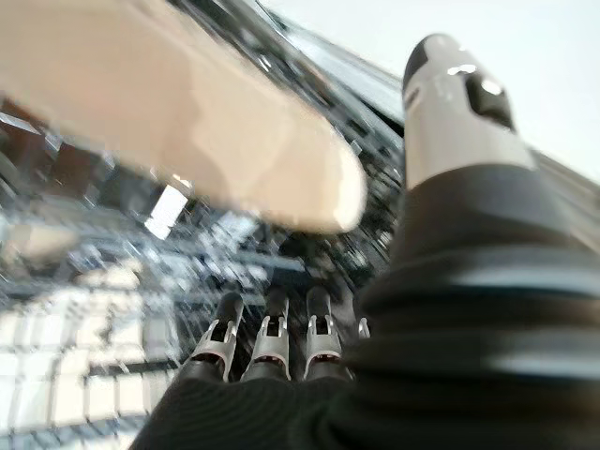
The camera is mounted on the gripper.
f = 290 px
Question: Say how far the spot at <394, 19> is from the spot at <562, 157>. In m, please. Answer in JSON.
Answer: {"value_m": 0.207}

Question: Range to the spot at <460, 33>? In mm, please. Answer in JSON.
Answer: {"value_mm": 234}

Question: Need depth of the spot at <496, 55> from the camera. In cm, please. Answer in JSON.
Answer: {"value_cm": 21.1}

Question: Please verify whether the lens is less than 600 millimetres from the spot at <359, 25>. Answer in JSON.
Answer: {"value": true}

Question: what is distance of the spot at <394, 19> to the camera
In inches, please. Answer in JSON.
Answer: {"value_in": 11.2}

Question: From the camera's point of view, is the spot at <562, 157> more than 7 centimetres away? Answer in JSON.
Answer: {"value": true}

